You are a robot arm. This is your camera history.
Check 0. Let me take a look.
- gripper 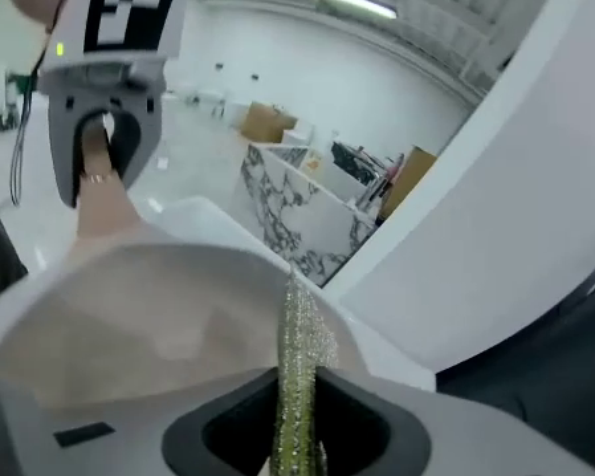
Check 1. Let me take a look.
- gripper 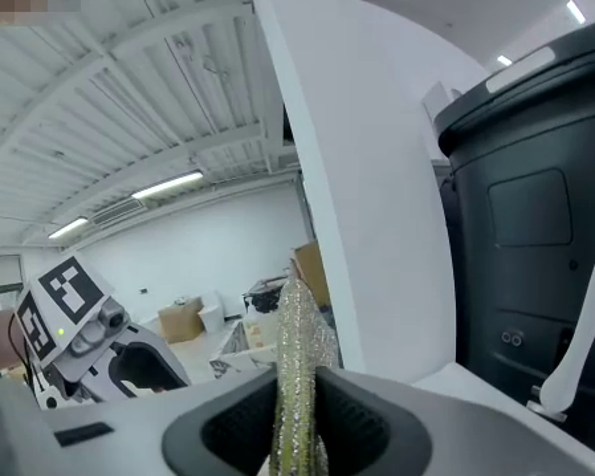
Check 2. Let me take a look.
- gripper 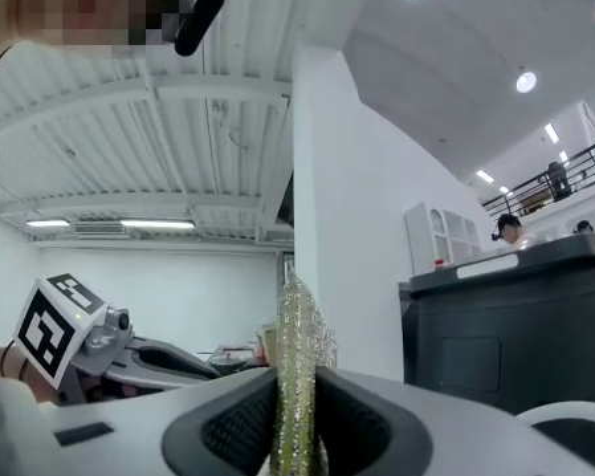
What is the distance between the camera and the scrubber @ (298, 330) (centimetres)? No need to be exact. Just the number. 9
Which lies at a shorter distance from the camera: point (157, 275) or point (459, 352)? point (459, 352)
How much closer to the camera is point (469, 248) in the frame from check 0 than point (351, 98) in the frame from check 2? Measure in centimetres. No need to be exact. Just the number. 57
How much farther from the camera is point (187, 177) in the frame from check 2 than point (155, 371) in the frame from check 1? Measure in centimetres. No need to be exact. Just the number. 220
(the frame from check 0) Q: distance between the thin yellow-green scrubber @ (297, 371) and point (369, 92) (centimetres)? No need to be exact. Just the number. 412
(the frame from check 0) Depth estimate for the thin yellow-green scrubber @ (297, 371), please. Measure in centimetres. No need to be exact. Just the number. 8
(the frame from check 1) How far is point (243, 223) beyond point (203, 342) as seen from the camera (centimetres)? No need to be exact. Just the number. 100
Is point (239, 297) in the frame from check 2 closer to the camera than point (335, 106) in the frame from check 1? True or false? False
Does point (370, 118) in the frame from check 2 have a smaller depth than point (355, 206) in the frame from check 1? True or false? False
